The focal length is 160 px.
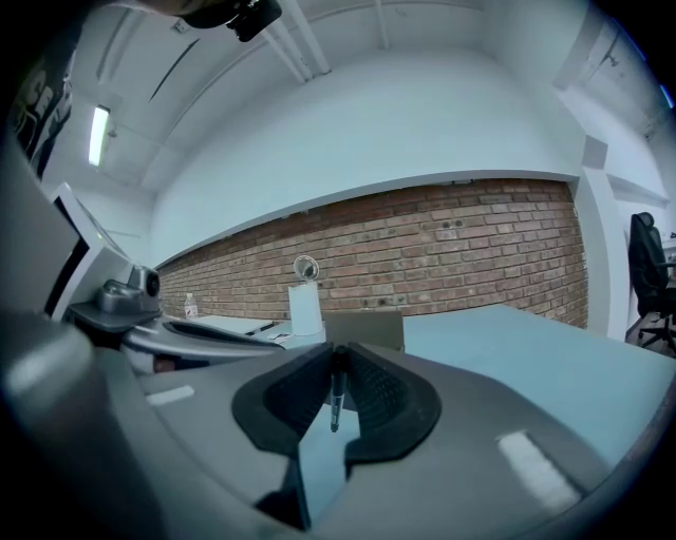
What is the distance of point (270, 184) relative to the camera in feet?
2.829

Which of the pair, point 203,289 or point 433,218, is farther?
point 203,289

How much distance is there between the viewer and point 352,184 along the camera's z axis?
0.714m

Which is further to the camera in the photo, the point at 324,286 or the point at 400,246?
the point at 324,286

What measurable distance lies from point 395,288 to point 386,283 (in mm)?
54

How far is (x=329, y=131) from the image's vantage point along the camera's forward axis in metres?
0.759

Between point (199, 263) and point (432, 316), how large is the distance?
1.976 metres

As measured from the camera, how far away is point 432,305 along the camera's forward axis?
2.283ft

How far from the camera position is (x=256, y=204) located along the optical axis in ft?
2.932

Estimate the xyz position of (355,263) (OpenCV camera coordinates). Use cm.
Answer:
(8.4, -2.3, 82.5)

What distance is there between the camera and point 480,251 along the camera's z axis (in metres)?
0.630

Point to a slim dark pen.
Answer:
(335, 402)

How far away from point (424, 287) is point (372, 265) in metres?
0.277

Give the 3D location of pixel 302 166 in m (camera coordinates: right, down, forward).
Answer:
(-0.206, -0.573, 0.799)

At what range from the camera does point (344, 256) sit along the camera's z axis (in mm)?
843

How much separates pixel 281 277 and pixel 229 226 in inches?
21.22

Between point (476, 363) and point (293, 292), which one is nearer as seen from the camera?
point (476, 363)

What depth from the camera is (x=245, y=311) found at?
1.051 metres
